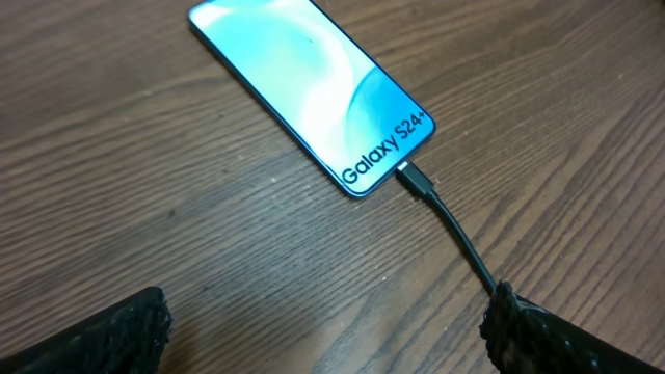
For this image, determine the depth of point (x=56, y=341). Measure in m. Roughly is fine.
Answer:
Somewhere near 0.06m.
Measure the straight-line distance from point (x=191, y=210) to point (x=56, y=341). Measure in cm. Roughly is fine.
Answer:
It's about 11cm.
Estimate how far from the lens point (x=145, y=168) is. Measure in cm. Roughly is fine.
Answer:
About 18cm from the camera.
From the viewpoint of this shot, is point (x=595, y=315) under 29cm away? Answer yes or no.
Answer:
yes
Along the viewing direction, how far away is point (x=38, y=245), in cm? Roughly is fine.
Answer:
16cm, roughly.
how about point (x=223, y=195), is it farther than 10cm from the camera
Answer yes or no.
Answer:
yes
